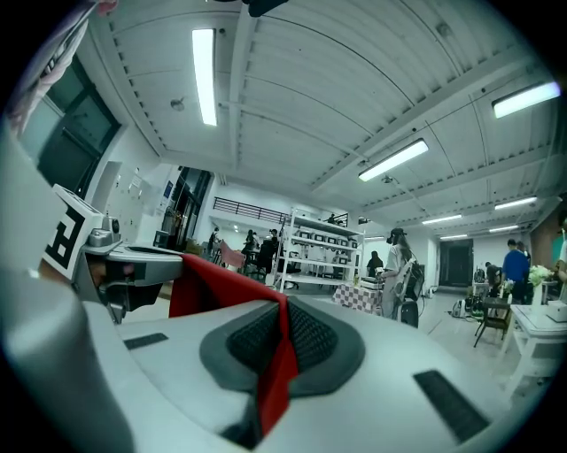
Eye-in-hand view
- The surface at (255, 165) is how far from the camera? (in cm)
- 287 cm
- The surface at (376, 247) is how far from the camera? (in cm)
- 510 cm
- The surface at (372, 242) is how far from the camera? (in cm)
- 531 cm
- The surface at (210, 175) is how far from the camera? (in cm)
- 561 cm
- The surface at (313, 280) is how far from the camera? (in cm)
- 260 cm
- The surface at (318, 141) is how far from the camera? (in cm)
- 193 cm
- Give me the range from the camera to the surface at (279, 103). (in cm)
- 140 cm
